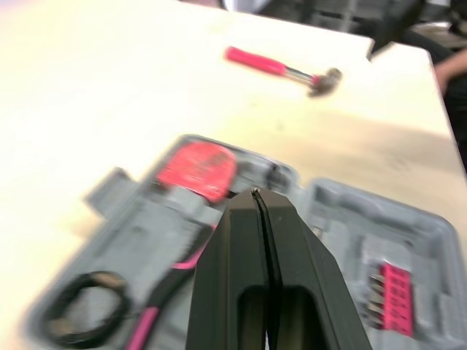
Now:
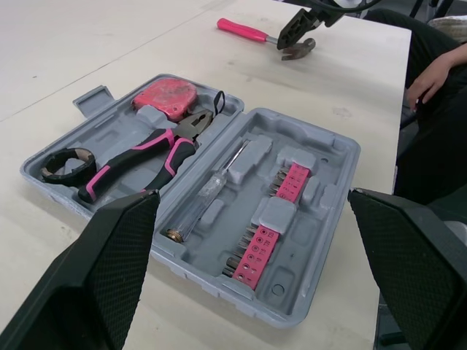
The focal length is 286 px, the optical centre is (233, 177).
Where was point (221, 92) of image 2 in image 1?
[274, 166]
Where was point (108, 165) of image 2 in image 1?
[154, 306]
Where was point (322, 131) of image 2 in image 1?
[403, 208]
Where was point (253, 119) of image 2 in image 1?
[315, 196]
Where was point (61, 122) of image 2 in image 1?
[61, 214]
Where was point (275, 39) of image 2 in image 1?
[295, 71]
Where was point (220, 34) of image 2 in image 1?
[230, 65]
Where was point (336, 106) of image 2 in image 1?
[390, 158]
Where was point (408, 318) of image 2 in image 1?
on the gripper
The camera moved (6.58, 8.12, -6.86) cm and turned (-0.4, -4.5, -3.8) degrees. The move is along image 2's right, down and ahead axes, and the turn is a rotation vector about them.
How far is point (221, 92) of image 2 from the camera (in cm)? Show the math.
Match in image 1: (274, 166)
Lens distortion: small
Corrected for the turn = (274, 166) rotated by (0.4, 4.5, 3.8) degrees = (298, 167)
Disparity in x = 298 - 221 = 77 px
Pixels from centre = 298 - 233 = 65 px
Depth = (focal length · move right - pixels from centre · move ahead) / disparity = (286 · 6.58 - 65 · (-6.86)) / 77 = (1881.88 - (-445.9)) / 77 = 2327.78 / 77 = 30.2 cm
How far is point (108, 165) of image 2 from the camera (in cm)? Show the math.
Match in image 1: (154, 306)
Lens distortion: small
Corrected for the turn = (154, 306) rotated by (0.4, 4.5, 3.8) degrees = (170, 296)
Disparity in y = 296 - 165 = 131 px
Pixels from centre = 296 - 177 = 119 px
Depth = (focal length · move down - pixels from centre · move ahead) / disparity = (286 · 8.12 - 119 · (-6.86)) / 131 = (2322.32 - (-816.34)) / 131 = 3138.66 / 131 = 24.0 cm
